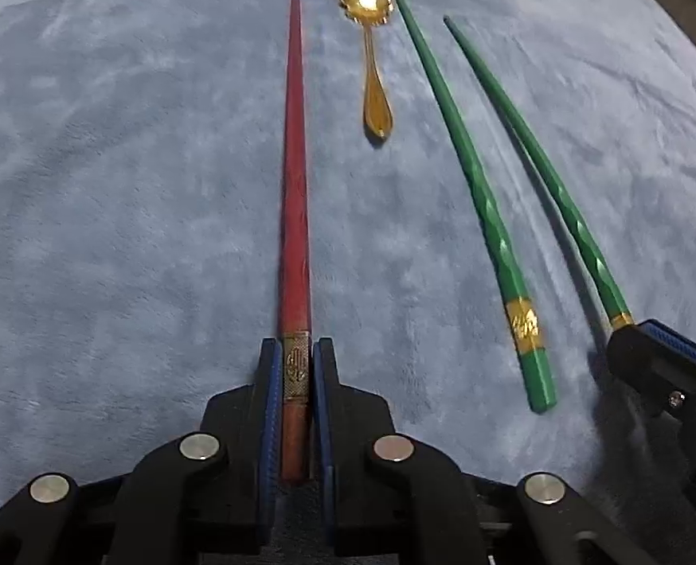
Distance of the surface at <498, 80> from the lens? Report lengths in cm. Tell me briefly. Roughly 23.7 cm.
Please tell me the depth of the surface at <179, 305> as seen from the camera. Report lengths in cm. Answer in a sentence. It's 14.2 cm away.
Depth to the surface at <12, 243>, please. Report lengths in cm. Answer in a sentence. It's roughly 13.6 cm from the lens.
Of the two, the surface at <291, 295> and the surface at <86, 85>, which one is farther back? Answer in a sentence. The surface at <86, 85> is the farther one.
how far away is the surface at <328, 325> from the camera in this shot
Report lengths in cm. Tell me briefly. About 15.0 cm.
